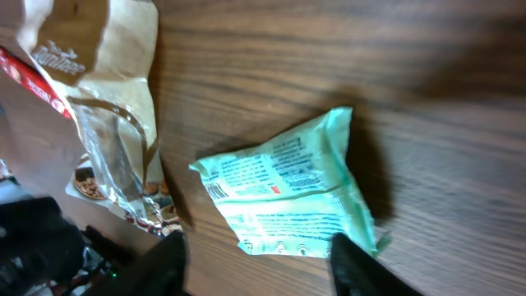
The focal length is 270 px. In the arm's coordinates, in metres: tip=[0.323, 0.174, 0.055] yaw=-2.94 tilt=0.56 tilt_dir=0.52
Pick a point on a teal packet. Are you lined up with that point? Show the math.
Teal packet: at (280, 184)
Going straight down, the gripper lands at: (305, 180)
Gap right in the picture ~ -0.012 m
Gap up in the picture ~ -0.010 m
Picture right, in the arm's axes = (cos(yaw), sin(yaw)) = (cos(-2.94), sin(-2.94)) = (-0.980, -0.200)
Picture up, in the arm's axes = (-sin(yaw), cos(yaw)) = (0.200, -0.980)
Move = gap right * picture right + gap up * picture up = -0.012 * (-0.980, -0.200) + (-0.010) * (0.200, -0.980) = (0.010, 0.012) m
New position = tip + move = (0.323, 0.174) + (0.010, 0.012) = (0.333, 0.186) m
Distance to move = sqrt(0.010**2 + 0.012**2) = 0.016 m
Lined up (within 0.02 m)? 0.016 < 0.02, so yes
